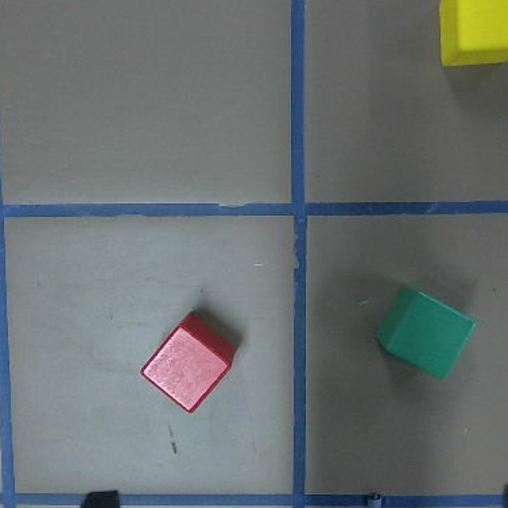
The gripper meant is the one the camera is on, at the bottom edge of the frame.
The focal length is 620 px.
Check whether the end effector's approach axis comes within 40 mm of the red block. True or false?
false
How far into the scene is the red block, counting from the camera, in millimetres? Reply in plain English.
That's 451 mm.
